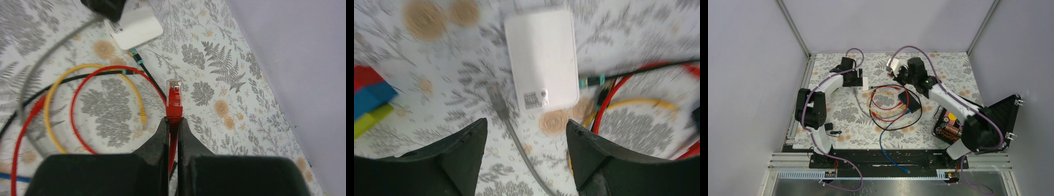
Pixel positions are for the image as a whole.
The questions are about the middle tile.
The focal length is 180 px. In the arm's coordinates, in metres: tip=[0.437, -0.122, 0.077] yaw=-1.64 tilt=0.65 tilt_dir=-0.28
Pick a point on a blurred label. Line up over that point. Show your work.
Blurred label: pixel (534, 99)
Spot straight below the gripper: (519, 106)
Offset right in the image ≈ 0.017 m
Offset up in the image ≈ 0.008 m
Image right, in the arm's axes = (cos(yaw), sin(yaw)) = (cos(-1.64), sin(-1.64)) = (-0.069, -0.998)
Image up, in the arm's axes = (-sin(yaw), cos(yaw)) = (0.998, -0.069)
Move = offset right × image right + offset up × image up = 0.017 × (-0.069, -0.998) + 0.008 × (0.998, -0.069) = (0.007, -0.018) m
Target = tip + move = (0.437, -0.122) + (0.007, -0.018) = (0.444, -0.140) m
Length of the move = √(0.007² + (-0.018)²) = 0.019 m
Already lined up (within 0.02 m)? 0.019 < 0.02, so yes
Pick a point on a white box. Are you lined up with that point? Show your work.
White box: pixel (541, 52)
Spot straight below the gripper: (519, 106)
Offset right in the image ≈ 0.025 m
Offset up in the image ≈ 0.058 m
Image right, in the arm's axes = (cos(yaw), sin(yaw)) = (cos(-1.64), sin(-1.64)) = (-0.069, -0.998)
Image up, in the arm's axes = (-sin(yaw), cos(yaw)) = (0.998, -0.069)
Move = offset right × image right + offset up × image up = 0.025 × (-0.069, -0.998) + 0.058 × (0.998, -0.069) = (0.056, -0.029) m
Target = tip + move = (0.437, -0.122) + (0.056, -0.029) = (0.493, -0.151) m
Length of the move = √(0.056² + (-0.029)²) = 0.063 m
Lined up (within 0.02 m)? 0.063 ≥ 0.02, so no
